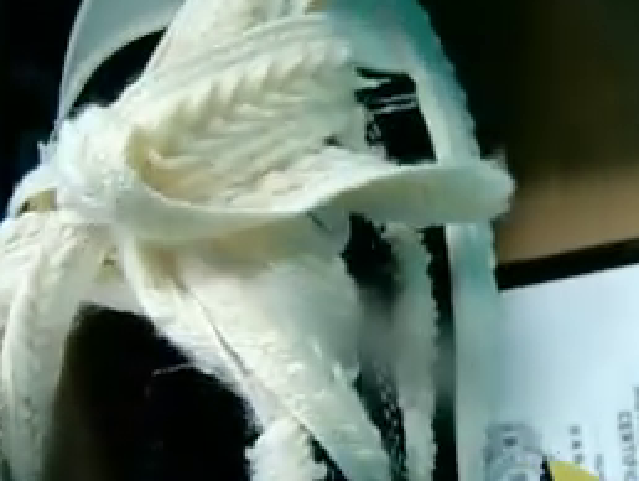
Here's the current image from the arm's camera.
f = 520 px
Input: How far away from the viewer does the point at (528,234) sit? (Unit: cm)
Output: 12.7
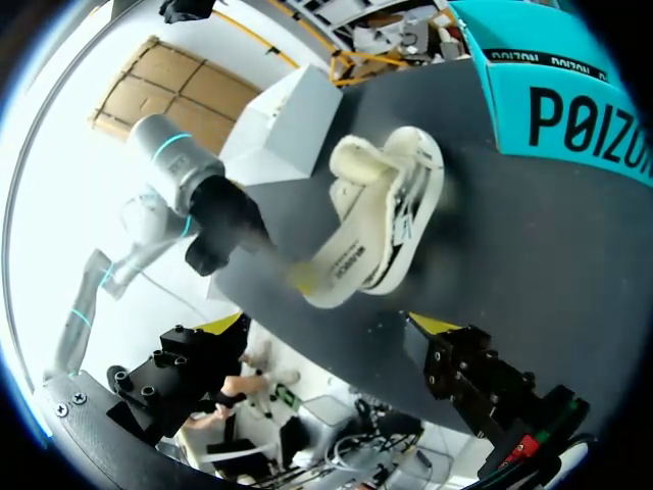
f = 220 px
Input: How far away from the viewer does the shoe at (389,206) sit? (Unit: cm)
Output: 21.2
